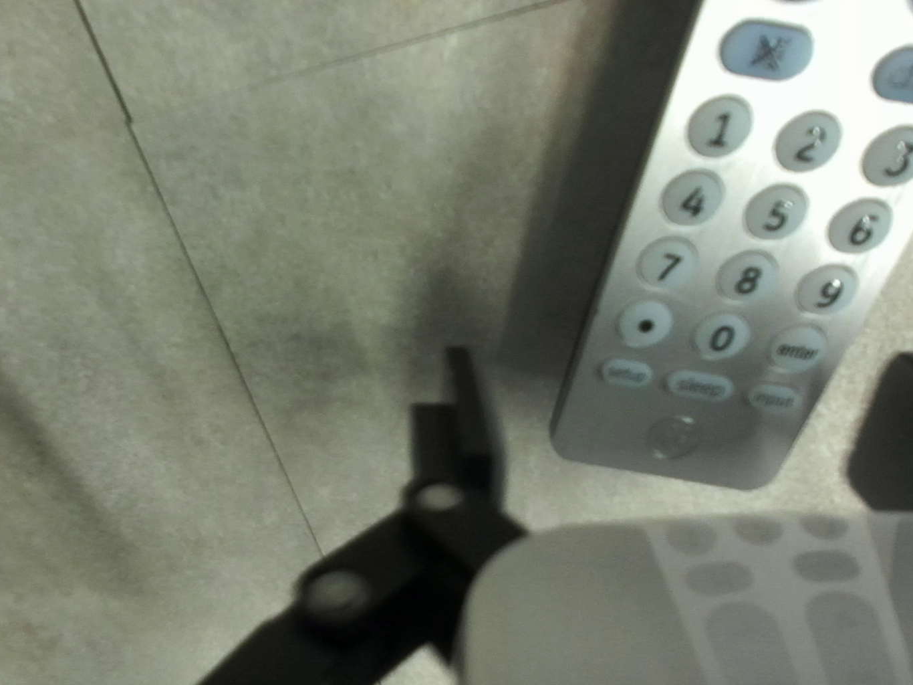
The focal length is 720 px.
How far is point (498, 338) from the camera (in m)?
0.168
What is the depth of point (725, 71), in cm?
11.1
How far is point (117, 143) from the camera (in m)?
0.150
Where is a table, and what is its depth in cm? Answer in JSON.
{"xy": [301, 240], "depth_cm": 15.9}
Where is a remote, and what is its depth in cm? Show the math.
Position in the image: (710, 302)
Opposite edges: (641, 175), (892, 267)
Size in pixels = √((892 − 641)² + (267 − 175)²) = 267 px
Actual size ≈ 4.6 cm
Depth = focal length × actual size ÷ size in pixels = 720 × 4.6 ÷ 267 = 12.4 cm
